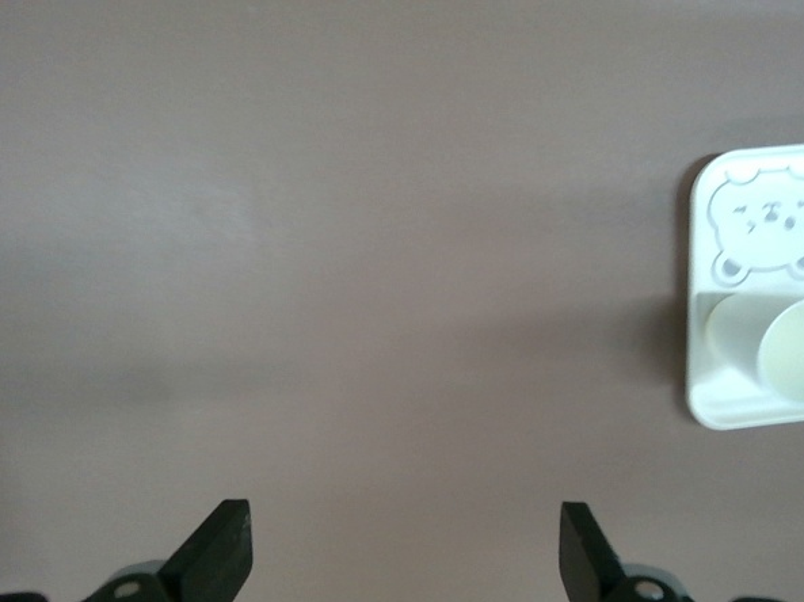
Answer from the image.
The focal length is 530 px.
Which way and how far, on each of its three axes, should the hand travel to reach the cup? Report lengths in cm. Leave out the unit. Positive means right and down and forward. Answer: [25.7, -3.5, 19.6]
